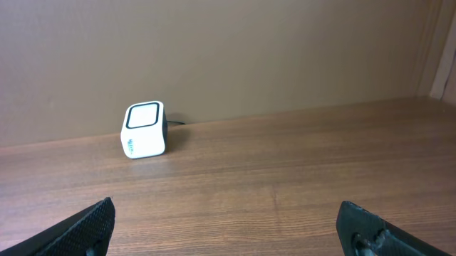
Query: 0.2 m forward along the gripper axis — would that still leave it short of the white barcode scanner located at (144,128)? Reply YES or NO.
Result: YES
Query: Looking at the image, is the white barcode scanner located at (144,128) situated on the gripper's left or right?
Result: Left
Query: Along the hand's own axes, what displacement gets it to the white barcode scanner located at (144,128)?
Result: Left 0.174 m, down 0.134 m and forward 0.371 m
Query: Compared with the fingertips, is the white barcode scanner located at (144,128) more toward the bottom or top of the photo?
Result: Top
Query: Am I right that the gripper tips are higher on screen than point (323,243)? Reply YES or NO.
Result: YES
